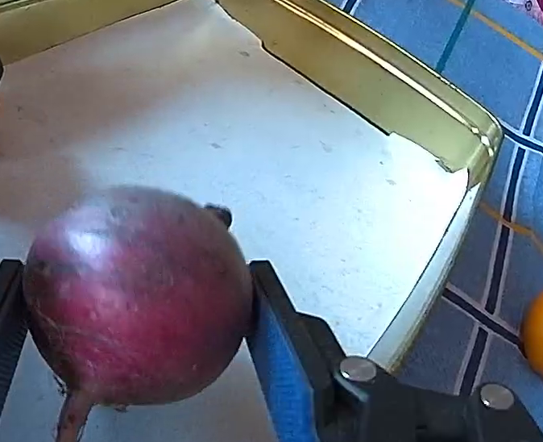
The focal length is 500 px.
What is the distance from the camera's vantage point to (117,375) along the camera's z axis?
0.280 feet

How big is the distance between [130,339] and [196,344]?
12mm

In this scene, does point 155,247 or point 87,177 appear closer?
point 155,247

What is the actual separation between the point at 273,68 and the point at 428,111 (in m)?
0.091

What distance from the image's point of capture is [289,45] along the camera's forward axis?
0.892ft

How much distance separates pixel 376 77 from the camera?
253 millimetres

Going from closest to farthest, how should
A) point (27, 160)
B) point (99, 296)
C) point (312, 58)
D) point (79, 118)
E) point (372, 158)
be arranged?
1. point (99, 296)
2. point (27, 160)
3. point (79, 118)
4. point (372, 158)
5. point (312, 58)

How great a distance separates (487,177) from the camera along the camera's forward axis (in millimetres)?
182

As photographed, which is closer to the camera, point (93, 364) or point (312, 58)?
point (93, 364)

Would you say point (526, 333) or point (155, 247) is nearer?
point (155, 247)

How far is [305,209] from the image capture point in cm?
20.7

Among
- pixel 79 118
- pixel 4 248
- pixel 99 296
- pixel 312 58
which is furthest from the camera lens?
pixel 312 58

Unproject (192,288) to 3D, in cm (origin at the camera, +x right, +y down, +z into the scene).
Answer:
(-1.4, 1.2, 8.7)

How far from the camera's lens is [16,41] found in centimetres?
19.1

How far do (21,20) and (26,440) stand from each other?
17.4 cm

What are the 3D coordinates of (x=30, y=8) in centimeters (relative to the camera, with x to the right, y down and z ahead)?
(-10.4, -9.4, 18.5)

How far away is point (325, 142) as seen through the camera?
9.51 inches

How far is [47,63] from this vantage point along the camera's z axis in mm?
206

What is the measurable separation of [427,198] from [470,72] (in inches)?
5.49

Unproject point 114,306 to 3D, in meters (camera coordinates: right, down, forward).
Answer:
(-0.027, 0.016, 0.083)

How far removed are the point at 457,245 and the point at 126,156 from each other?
0.422 ft

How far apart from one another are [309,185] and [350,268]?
0.044 m

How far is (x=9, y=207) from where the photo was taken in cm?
15.3
